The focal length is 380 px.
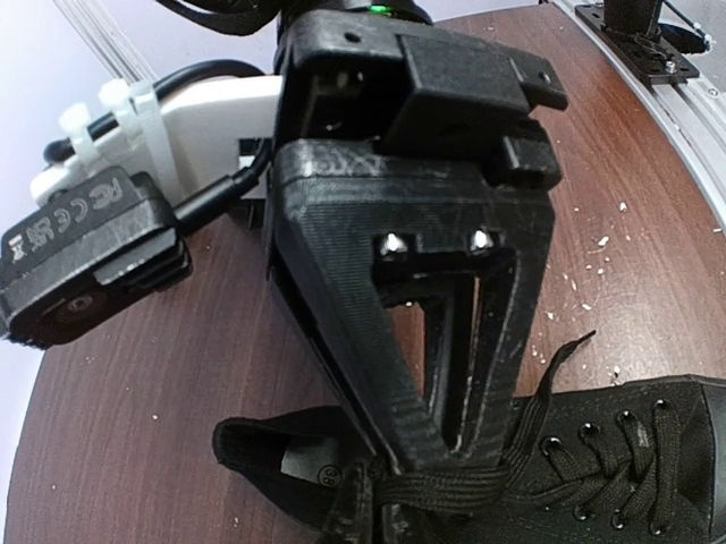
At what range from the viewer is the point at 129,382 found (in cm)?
28.1

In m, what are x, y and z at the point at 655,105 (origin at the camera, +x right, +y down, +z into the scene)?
(0.243, -0.153, 0.243)

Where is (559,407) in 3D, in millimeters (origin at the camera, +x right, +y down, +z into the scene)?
(73, 48, 132)

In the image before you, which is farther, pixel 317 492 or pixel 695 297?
pixel 695 297

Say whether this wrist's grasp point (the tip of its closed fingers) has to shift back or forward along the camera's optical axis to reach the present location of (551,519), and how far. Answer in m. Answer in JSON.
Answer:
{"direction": "forward", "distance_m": 0.021}

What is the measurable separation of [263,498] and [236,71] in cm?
21.2

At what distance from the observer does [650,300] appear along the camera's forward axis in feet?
0.57

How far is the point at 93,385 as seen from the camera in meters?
0.30

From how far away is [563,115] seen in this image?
271mm

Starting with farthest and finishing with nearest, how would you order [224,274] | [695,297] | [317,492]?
[224,274] > [695,297] > [317,492]

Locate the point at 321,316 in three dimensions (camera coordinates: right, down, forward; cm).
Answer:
(-1.1, 0.7, 7.9)

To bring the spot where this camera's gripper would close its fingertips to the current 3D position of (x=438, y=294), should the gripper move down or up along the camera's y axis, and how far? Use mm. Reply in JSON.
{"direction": "up", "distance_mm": 50}

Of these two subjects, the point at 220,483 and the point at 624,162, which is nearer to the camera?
the point at 220,483

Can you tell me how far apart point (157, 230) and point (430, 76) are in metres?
0.06

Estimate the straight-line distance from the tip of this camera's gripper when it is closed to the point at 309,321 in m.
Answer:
0.05

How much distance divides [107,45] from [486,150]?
0.78 meters

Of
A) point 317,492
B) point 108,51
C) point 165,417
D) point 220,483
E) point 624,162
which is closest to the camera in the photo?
point 317,492

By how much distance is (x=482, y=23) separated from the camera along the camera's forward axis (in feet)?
1.33

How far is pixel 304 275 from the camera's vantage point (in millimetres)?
77

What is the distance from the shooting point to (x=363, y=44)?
2.36 inches

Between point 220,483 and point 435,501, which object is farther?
point 220,483

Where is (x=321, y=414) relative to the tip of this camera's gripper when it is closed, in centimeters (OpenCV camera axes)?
(-2.3, 0.3, 6.3)

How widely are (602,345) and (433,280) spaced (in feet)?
0.45

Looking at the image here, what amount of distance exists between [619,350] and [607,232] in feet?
0.25

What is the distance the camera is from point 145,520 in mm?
206

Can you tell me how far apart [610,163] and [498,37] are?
0.814 ft

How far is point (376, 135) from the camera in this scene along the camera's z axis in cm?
8.1
